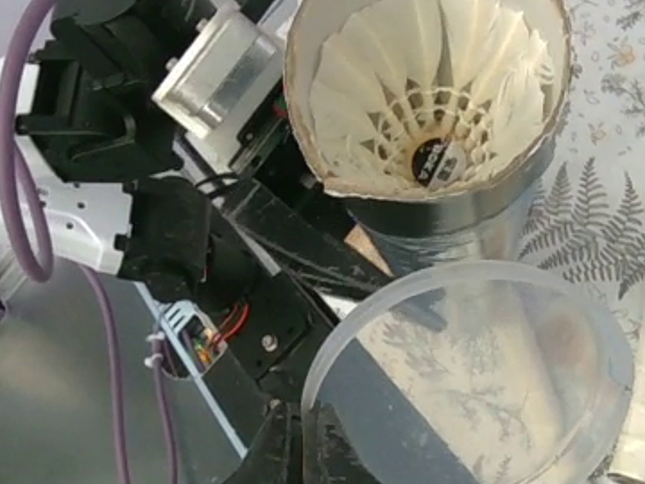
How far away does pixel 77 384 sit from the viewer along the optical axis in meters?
0.791

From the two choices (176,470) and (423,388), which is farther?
(176,470)

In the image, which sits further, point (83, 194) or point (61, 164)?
point (83, 194)

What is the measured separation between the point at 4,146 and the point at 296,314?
0.989ft

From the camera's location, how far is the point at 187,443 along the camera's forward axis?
0.682m

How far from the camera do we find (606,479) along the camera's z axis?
492mm

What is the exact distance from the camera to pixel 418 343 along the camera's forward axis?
0.152m

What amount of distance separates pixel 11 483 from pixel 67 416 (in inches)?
3.84

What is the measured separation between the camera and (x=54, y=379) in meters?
0.813

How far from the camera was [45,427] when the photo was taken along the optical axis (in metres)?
0.790

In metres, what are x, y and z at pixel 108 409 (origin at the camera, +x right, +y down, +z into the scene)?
(-0.212, 0.166, 0.751)

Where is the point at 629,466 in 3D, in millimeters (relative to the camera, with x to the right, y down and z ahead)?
(185, 136, 459)

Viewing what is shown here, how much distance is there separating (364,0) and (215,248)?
1.583ft

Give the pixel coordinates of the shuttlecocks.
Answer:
(432,56)

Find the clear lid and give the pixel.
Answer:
(470, 400)

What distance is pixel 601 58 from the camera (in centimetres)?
61.9

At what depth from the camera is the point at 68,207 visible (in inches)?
22.67

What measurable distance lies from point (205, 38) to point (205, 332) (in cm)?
45.0
